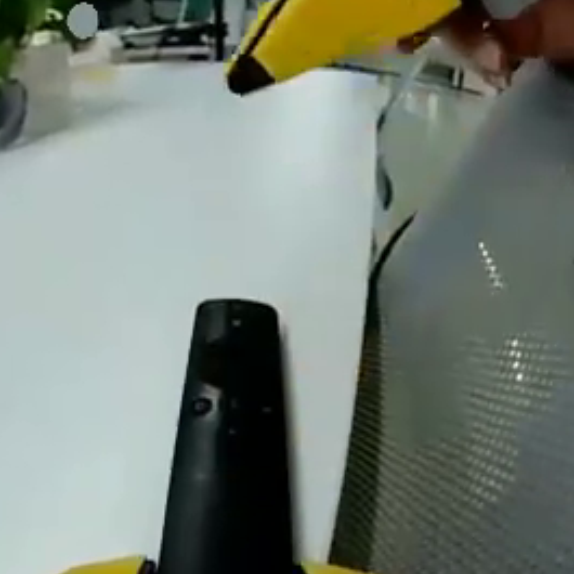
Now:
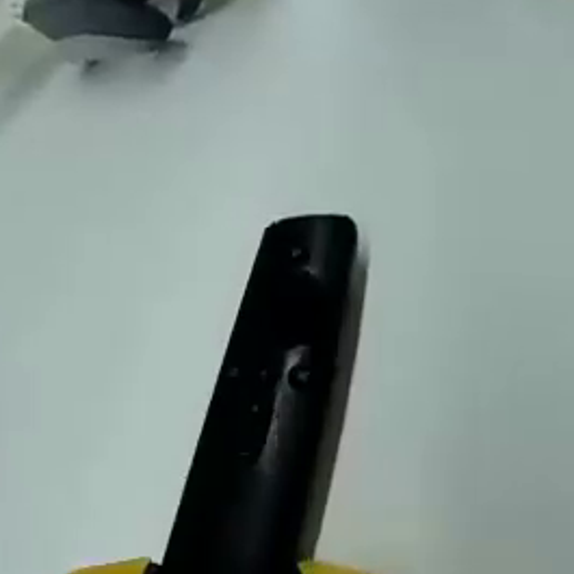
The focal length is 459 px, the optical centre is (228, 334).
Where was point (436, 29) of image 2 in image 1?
[123, 157]
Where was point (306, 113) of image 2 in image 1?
out of view
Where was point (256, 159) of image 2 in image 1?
out of view
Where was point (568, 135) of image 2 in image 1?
[114, 210]
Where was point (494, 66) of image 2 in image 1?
[126, 176]
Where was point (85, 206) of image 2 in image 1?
out of view
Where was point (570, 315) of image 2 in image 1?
out of view
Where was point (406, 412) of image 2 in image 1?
out of view
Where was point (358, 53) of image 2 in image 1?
[45, 173]
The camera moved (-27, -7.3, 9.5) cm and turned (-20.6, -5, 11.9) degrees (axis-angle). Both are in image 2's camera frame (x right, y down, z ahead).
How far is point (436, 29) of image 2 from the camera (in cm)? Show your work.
Same point in image 1: (123, 157)
Lens distortion: too large to triangulate
Depth ~ 25.2 cm
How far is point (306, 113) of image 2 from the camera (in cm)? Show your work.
Same point in image 1: out of view, so can't triangulate
Depth ~ 21.7 cm
